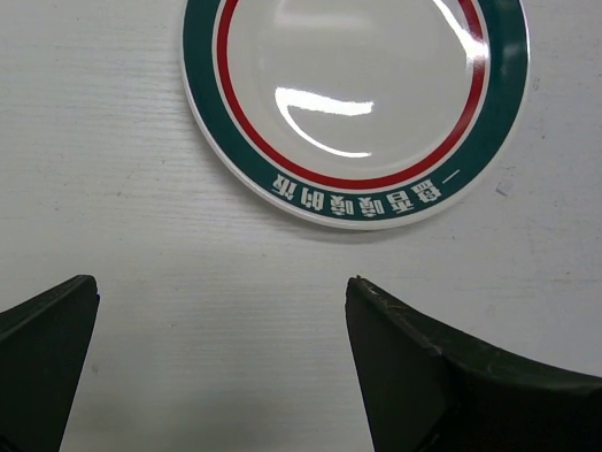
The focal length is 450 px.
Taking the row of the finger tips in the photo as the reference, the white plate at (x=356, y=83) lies above it.
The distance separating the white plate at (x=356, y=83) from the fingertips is 14.9 cm.
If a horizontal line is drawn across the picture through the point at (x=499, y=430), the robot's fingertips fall above it.
